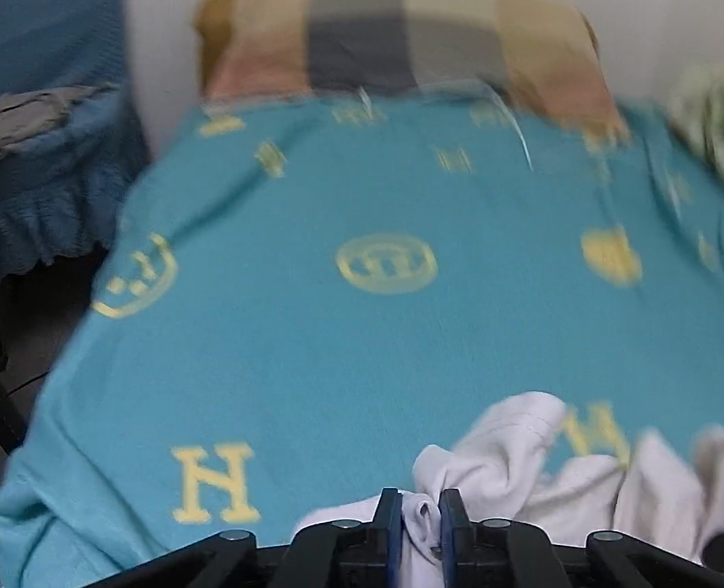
Operator: depth from camera for pixel (406, 373)
Report lengths in millimeters.
Robot: 298 mm.
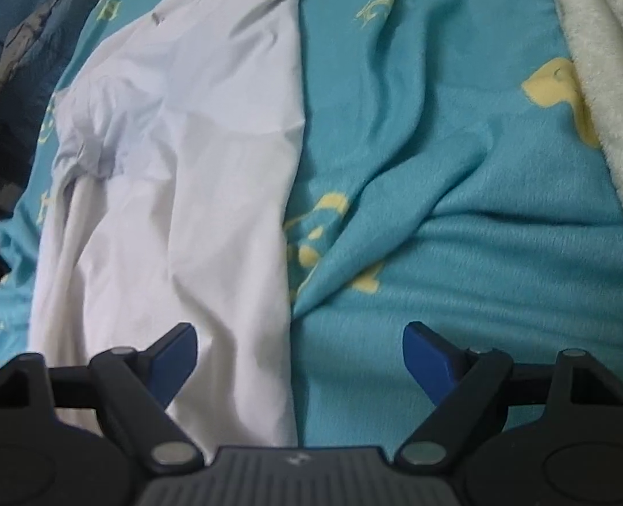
Operator: depth from camera for pixel (320, 230)
Report lengths in millimeters.
Robot: 202 mm.
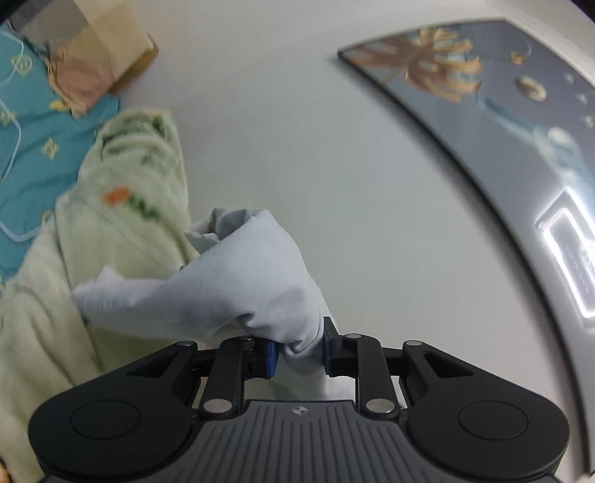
Operator: depth from camera for pixel (152, 463)
Report lengths in millimeters.
Robot: 37 mm.
